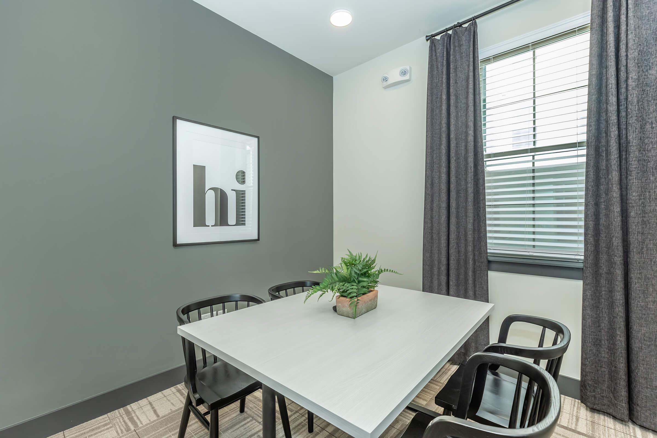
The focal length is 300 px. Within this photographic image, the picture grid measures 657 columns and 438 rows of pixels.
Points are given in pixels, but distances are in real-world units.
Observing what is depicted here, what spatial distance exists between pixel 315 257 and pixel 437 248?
4.54 feet

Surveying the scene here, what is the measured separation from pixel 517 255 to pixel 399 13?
218 cm

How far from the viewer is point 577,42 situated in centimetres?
205

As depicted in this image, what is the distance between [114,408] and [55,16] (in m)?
2.38

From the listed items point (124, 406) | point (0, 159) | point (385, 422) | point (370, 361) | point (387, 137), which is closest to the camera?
point (385, 422)

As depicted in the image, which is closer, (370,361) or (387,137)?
(370,361)

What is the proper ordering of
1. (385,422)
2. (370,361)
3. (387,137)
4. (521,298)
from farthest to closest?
(387,137) → (521,298) → (370,361) → (385,422)

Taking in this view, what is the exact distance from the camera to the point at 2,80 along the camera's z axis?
1579 mm

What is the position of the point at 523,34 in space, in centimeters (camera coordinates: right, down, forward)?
(147, -139, 225)

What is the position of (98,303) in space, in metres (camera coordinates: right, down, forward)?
(-1.45, 0.53, 1.88)

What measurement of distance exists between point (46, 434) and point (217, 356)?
1342 millimetres

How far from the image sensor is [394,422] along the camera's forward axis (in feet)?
5.84

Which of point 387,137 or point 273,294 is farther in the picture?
point 387,137

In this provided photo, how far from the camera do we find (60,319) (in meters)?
1.75

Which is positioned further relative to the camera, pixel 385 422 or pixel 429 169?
pixel 429 169

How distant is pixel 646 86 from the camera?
1.70 metres

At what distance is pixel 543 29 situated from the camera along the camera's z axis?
2.16m

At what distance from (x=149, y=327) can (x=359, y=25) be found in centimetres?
295

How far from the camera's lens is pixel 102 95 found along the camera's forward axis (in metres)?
1.91

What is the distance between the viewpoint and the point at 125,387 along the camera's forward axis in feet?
6.51

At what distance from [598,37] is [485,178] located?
3.49ft

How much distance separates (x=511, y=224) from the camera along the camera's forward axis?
92.7 inches

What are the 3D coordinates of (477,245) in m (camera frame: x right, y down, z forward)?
(1.17, 0.21, 2.35)
